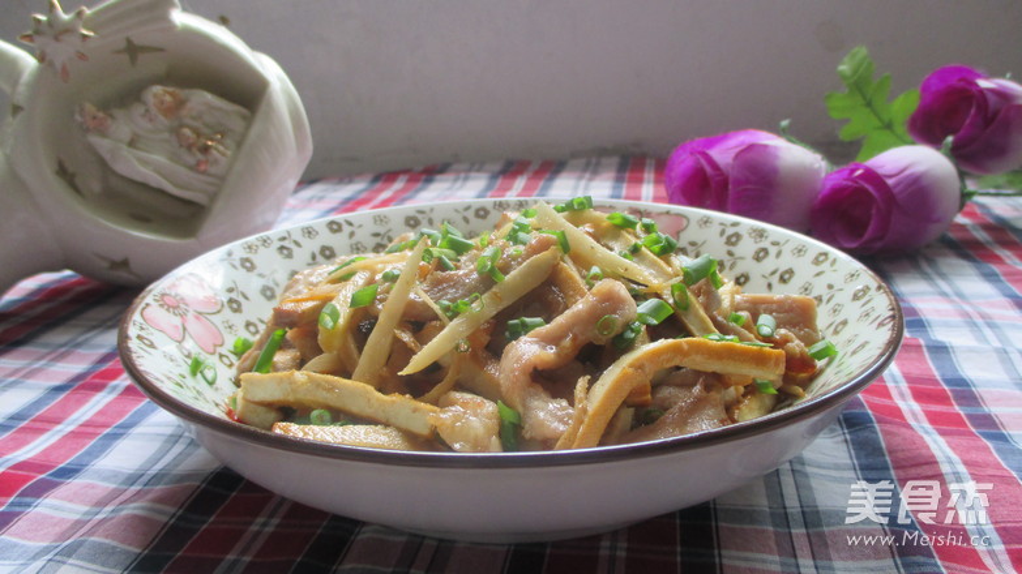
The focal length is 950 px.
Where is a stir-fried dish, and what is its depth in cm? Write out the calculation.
Pixel: (522, 343)
Endpoints: (240, 359), (815, 328)
Size in the image = √((815 − 240)² + (359 − 328)²) = 576 px
Real size ≈ 16.9 cm
Depth = focal length × real size ÷ size in the image = 950 × 16.9 ÷ 576 = 27.9 cm
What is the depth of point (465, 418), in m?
0.24
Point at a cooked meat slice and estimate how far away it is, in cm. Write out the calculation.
Pixel: (559, 355)
Endpoints: (518, 410), (616, 282)
Size in the image = √((616 − 518)² + (410 − 282)²) = 161 px
Real size ≈ 4.4 cm
Depth = focal length × real size ÷ size in the image = 950 × 4.4 ÷ 161 = 26.0 cm
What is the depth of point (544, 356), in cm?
25.9
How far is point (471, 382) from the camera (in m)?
0.28
